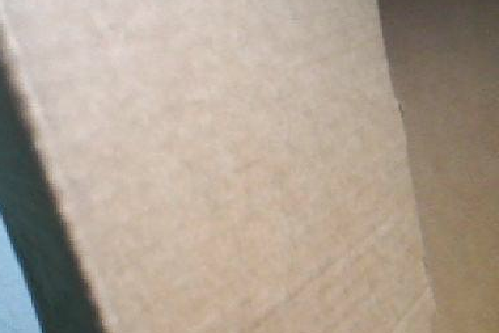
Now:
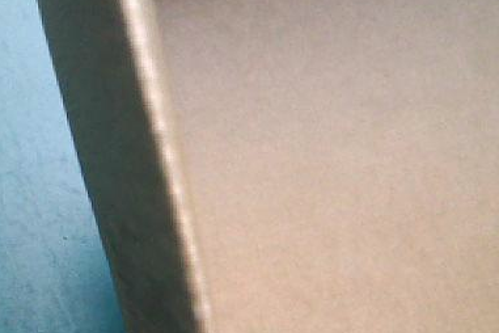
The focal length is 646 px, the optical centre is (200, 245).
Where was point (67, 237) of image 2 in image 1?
out of view
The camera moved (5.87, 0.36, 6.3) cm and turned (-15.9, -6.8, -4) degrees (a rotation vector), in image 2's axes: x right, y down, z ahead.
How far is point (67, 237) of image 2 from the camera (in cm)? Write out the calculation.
In image 1: out of view, so can't triangulate
Depth by eye ≈ 34.7 cm
